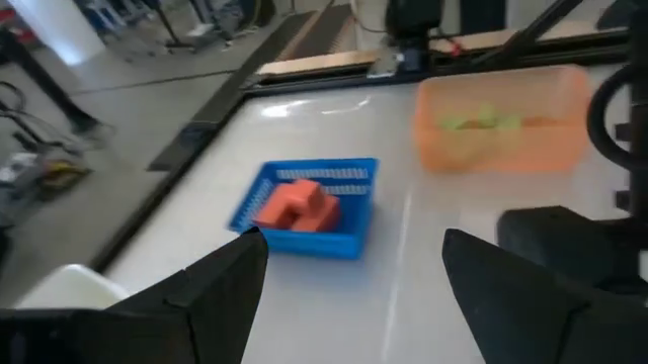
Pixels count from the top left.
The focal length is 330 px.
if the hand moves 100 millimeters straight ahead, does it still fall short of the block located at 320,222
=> Yes.
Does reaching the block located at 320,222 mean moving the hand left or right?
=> Left.
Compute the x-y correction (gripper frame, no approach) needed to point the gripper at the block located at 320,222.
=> Left 18 millimeters; down 108 millimeters.
